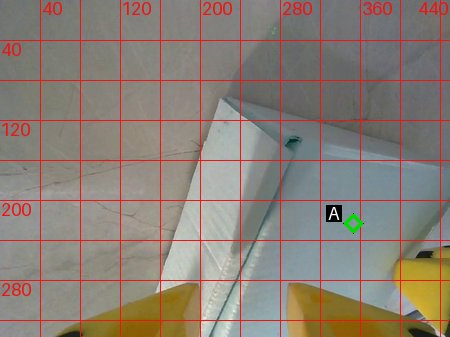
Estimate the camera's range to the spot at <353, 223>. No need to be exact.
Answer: 5 inches
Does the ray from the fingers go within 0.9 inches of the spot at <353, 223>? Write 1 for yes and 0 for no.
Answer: 0
